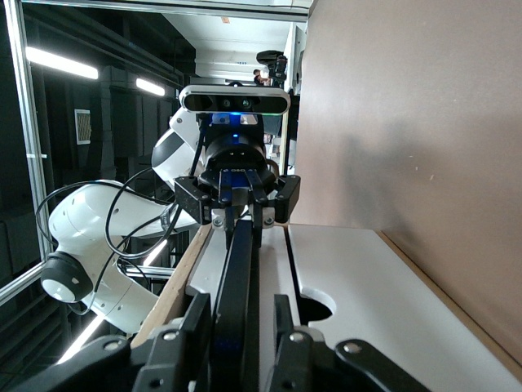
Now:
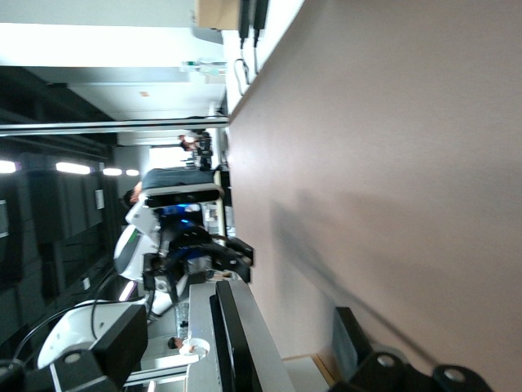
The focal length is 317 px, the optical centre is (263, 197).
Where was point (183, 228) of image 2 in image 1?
moved
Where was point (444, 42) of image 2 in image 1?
out of view
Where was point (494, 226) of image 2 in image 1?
out of view
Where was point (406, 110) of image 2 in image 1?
out of view
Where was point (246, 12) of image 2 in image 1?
out of view
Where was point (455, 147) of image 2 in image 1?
out of view
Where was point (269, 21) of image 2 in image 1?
out of view
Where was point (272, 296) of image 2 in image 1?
[327, 194]
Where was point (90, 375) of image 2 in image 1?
on the gripper
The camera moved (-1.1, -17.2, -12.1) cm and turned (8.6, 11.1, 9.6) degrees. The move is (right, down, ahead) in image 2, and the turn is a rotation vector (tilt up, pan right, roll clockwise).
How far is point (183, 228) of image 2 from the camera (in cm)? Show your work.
Same point in image 1: it moved, so can't triangulate
Depth ≈ 45.2 cm
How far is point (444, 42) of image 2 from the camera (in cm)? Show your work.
Same point in image 1: out of view, so can't triangulate
Depth ≈ 20.6 cm
